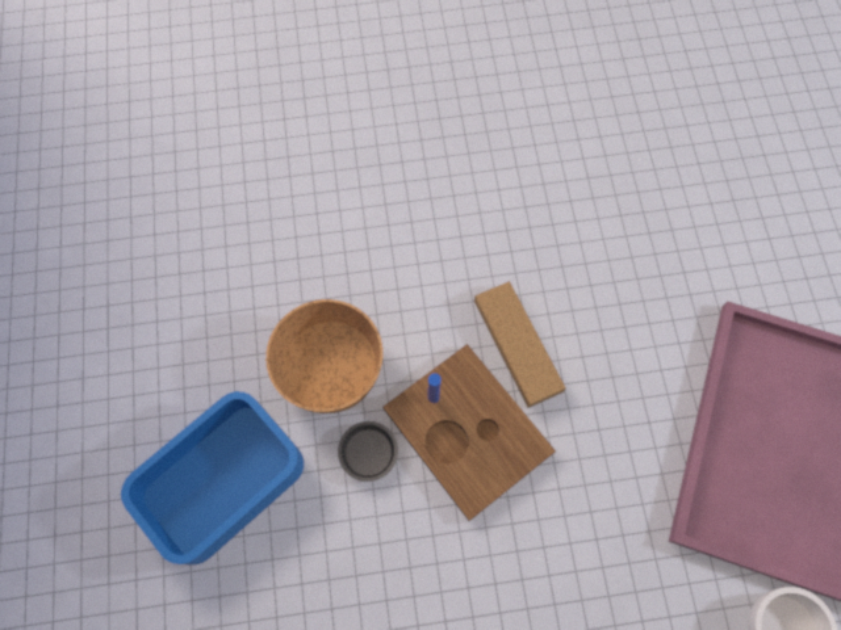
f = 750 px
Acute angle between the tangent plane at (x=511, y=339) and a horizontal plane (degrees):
0°
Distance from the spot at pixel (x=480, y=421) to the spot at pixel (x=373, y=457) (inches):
4 inches
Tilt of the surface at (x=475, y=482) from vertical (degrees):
90°
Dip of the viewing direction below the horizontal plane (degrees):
70°
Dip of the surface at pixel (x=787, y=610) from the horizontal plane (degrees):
0°
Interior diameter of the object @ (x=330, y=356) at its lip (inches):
4 inches
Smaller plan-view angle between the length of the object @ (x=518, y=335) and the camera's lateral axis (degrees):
66°
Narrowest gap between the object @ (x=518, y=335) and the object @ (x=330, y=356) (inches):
4 inches
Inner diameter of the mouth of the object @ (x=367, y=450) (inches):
2 inches
